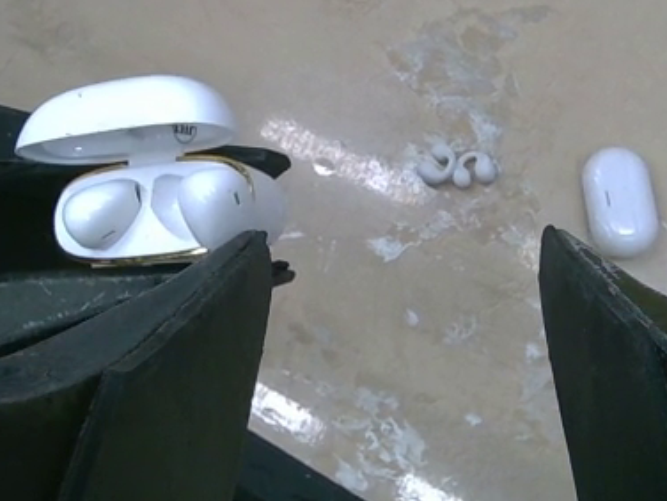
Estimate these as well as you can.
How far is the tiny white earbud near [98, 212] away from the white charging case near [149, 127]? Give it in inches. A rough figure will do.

About 1 inch

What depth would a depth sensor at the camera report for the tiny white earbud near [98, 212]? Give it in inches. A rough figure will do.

About 6 inches

